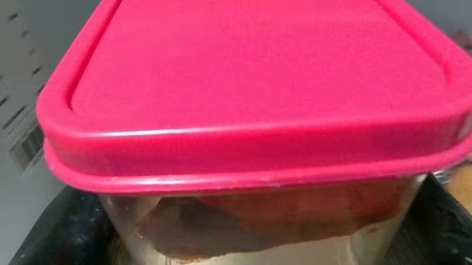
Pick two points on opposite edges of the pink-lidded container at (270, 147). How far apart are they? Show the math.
Real size ~ 7.4 cm
Edge pixels: (92, 13), (390, 238)
Size in pixels = sqrt((390 - 92)**2 + (238 - 13)**2) = 373 px
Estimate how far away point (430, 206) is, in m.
0.06
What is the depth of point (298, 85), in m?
0.05
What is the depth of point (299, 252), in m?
0.07
